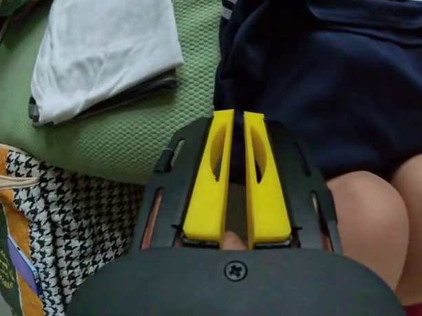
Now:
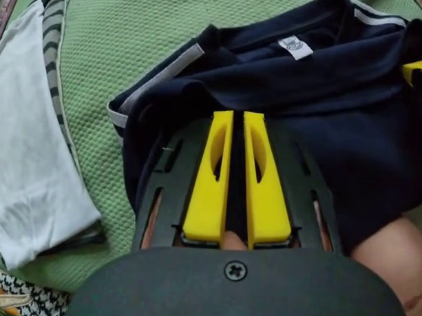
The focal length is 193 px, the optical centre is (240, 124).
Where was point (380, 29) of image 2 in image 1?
[415, 2]
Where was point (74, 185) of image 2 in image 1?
[171, 35]
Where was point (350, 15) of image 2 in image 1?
out of view
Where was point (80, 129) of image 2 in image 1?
[184, 9]
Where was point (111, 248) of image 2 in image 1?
[176, 101]
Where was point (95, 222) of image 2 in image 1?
[176, 67]
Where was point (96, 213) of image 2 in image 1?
[181, 59]
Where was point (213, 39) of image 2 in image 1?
out of view
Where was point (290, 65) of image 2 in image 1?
out of view
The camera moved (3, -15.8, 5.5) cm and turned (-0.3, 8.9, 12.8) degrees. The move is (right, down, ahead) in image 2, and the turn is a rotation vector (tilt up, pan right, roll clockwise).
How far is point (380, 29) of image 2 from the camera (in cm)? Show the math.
Same point in image 1: (415, 2)
Lens distortion: too large to triangulate
Estimated depth ≈ 21.4 cm
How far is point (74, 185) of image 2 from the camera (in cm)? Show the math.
Same point in image 1: (171, 35)
Lens distortion: too large to triangulate
Estimated depth ≈ 15.8 cm
